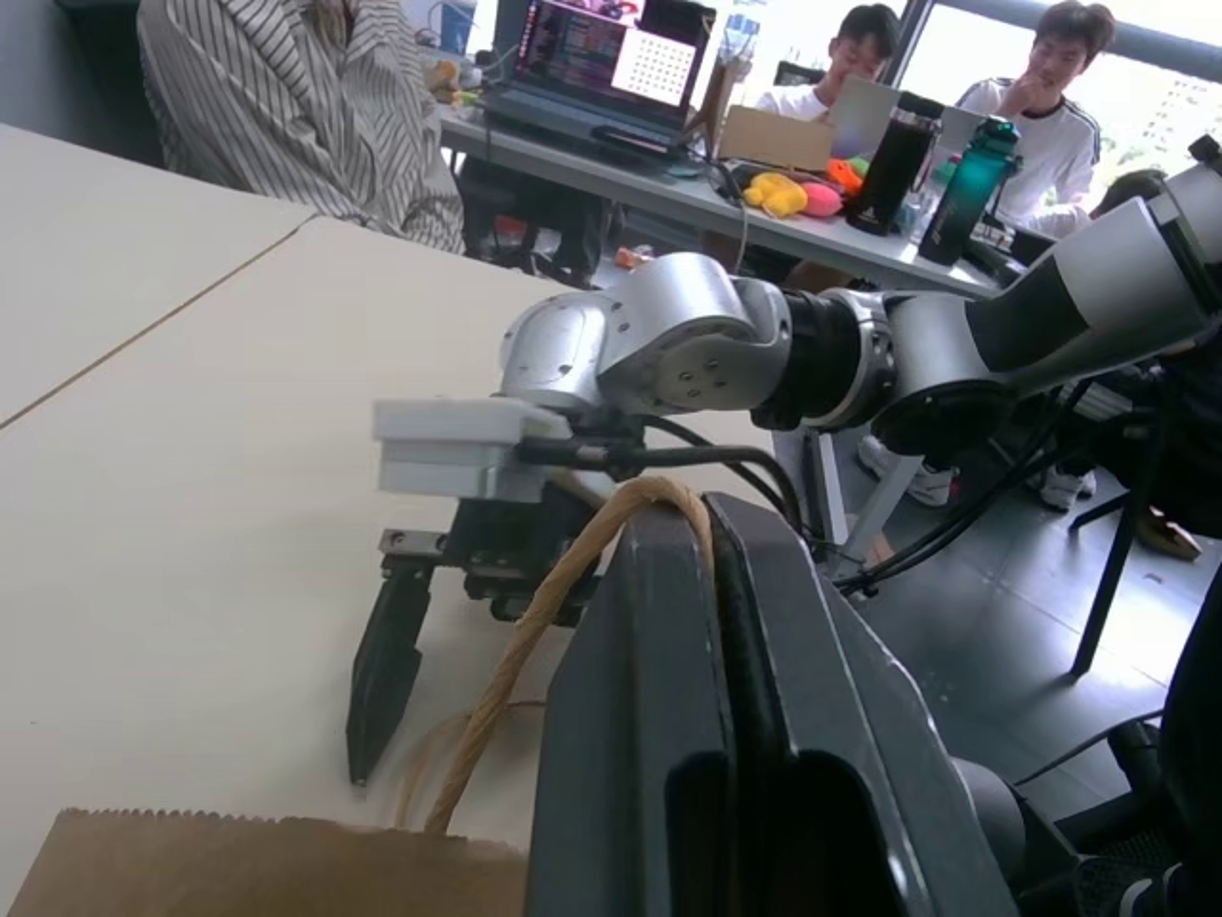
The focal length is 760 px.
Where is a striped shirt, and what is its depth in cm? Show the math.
Position in the image: (294, 100)
Edge pixels: (159, 126), (438, 126)
Span in the image = 438 - 159 = 279 px
Physical span: about 37.0 cm
Distance = focal length * physical span / span in the image = 760 * 37.0 / 279 = 100.8 cm
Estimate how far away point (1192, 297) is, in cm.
29.4
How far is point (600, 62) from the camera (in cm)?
122.0
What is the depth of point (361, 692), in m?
0.257
